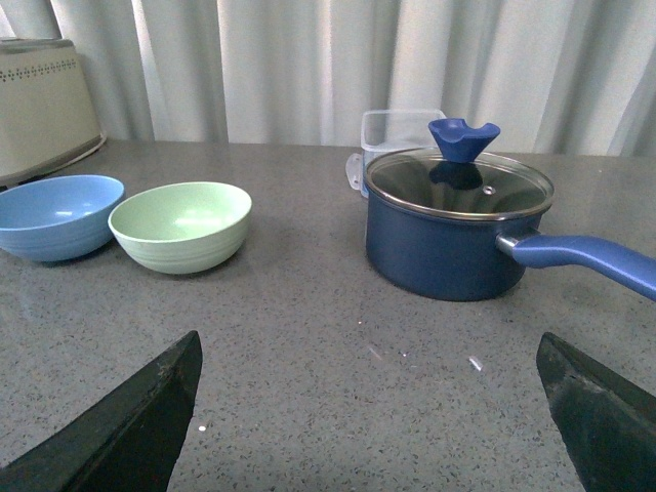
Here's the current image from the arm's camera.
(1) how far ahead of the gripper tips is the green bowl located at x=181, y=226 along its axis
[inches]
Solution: 13.1 in
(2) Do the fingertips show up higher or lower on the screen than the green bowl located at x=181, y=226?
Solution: lower
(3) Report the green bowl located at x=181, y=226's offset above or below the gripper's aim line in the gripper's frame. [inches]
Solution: down 5.3 in
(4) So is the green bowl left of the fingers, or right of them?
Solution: left
